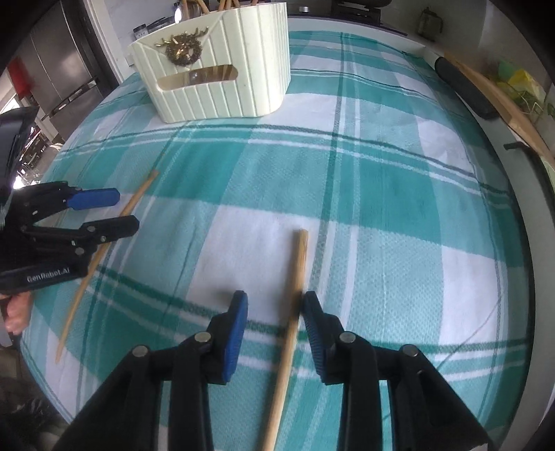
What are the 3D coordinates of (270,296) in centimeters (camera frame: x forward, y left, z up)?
(12.8, 0.2, -3.5)

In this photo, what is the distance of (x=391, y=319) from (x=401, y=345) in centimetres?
1.9

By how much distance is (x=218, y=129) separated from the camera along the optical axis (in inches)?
7.75

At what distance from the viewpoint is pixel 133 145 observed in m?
0.209

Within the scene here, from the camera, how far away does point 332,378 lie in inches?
2.64

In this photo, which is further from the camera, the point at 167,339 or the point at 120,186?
the point at 120,186

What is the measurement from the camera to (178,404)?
43 mm

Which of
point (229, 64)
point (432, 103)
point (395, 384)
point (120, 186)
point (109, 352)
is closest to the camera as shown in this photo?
point (395, 384)

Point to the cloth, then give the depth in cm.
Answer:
(381, 207), 14.6 cm

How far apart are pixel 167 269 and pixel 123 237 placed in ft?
0.177

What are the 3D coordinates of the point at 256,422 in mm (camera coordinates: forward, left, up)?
(95, 11, -111)

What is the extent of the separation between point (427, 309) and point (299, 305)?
0.090 m

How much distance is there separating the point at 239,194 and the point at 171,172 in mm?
78

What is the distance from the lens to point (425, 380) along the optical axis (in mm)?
49

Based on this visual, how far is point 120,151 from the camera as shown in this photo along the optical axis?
0.685ft

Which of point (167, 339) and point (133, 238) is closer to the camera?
point (167, 339)

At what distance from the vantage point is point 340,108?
198 millimetres

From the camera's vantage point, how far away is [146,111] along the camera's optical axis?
0.245 metres

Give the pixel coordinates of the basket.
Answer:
(222, 49)
